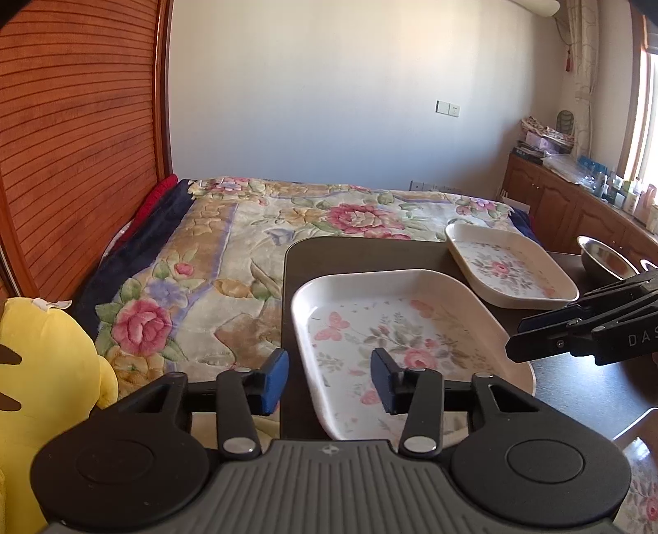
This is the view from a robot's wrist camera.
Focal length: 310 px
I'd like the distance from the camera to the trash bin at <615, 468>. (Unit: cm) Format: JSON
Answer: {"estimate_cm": null}
camera to pixel <436, 317> longer than camera to pixel <456, 68>? Format: JSON
Answer: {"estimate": false}
Locate a flowered blanket and estimate the distance from the camera (cm). Format: JSON
Answer: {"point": [255, 247], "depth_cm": 77.9}
between pixel <119, 185> and the dark brown table at <362, 255> which is further from camera
Format: JSON
Answer: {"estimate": "pixel <119, 185>"}
